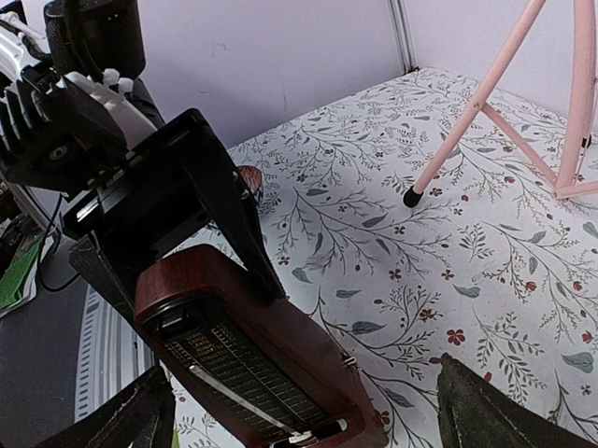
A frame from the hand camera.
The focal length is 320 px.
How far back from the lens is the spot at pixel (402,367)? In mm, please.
243 mm
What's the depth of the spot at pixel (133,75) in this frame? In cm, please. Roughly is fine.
16 cm
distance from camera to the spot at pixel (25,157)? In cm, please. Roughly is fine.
7 cm
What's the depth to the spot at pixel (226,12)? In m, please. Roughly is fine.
0.56 m
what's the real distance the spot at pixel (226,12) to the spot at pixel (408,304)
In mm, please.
639 mm
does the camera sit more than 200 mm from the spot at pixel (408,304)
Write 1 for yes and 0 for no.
1
